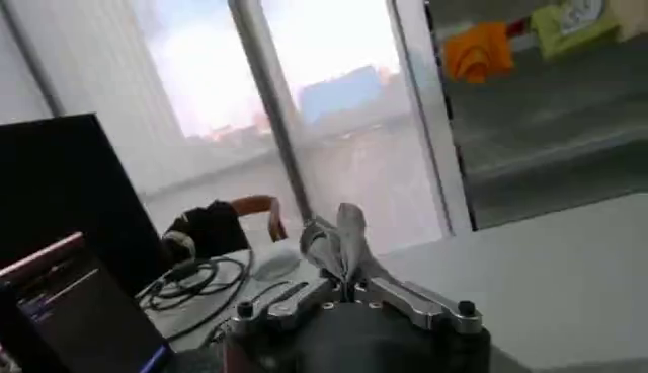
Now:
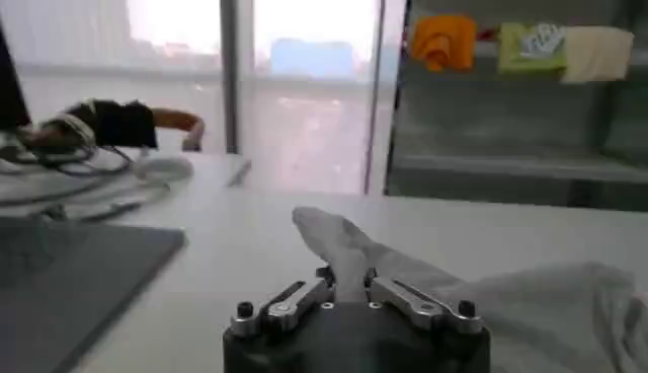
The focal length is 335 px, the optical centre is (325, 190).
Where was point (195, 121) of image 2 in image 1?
[270, 200]
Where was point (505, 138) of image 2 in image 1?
[575, 110]
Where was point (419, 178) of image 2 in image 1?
[497, 182]
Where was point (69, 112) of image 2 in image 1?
[170, 229]
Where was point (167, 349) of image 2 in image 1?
out of view
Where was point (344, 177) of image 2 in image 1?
[419, 204]
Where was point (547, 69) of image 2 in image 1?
[597, 35]
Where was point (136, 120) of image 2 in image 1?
[222, 216]
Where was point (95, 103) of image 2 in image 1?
[186, 214]
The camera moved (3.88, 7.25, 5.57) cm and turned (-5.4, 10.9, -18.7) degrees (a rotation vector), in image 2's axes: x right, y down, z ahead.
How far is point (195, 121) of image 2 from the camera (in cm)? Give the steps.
Match in image 1: (270, 200)
Lens distortion: small
With the camera's turn undone = (270, 200) rotated by (5.4, -10.9, 18.7) degrees = (207, 139)
Parallax in y = 139 − 121 = 18 px
Pixels from centre = 139 − 190 = -51 px
Depth = (focal length × move down − pixels from centre × move ahead) ÷ parallax = (335 × 7.25 − (-51) × 5.57) ÷ 18 = (2428.75 − (-284.07)) ÷ 18 = 2712.82 ÷ 18 = 150.7 cm
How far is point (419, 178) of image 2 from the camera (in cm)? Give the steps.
Match in image 1: (497, 182)
Lens distortion: small
With the camera's turn undone = (497, 182) rotated by (5.4, -10.9, 18.7) degrees = (423, 194)
Parallax in y = 194 − 178 = 16 px
Pixels from centre = 194 − 190 = 4 px
Depth = (focal length × move down − pixels from centre × move ahead) ÷ parallax = (335 × 7.25 − 4 × 5.57) ÷ 16 = (2428.75 − 22.28) ÷ 16 = 2406.47 ÷ 16 = 150.4 cm
